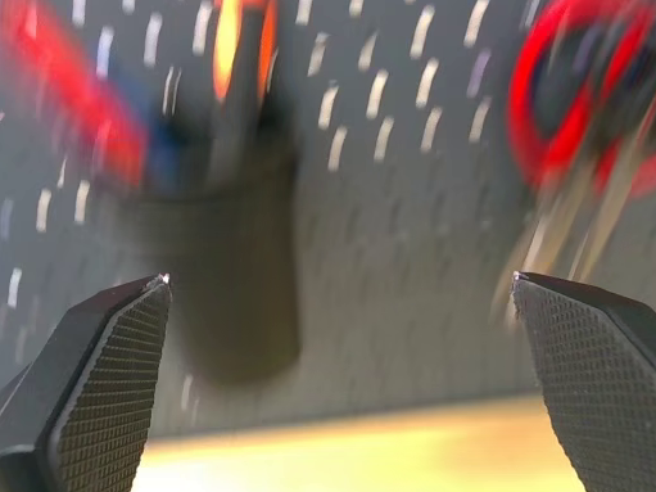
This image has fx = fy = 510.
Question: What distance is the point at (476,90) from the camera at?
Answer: 22.8 centimetres

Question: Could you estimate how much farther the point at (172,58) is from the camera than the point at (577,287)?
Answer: 12.1 centimetres

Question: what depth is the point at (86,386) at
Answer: 6.4 centimetres

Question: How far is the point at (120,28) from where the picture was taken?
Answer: 20.7 centimetres

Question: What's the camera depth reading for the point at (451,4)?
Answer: 20.7 centimetres

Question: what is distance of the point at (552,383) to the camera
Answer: 9.4 centimetres

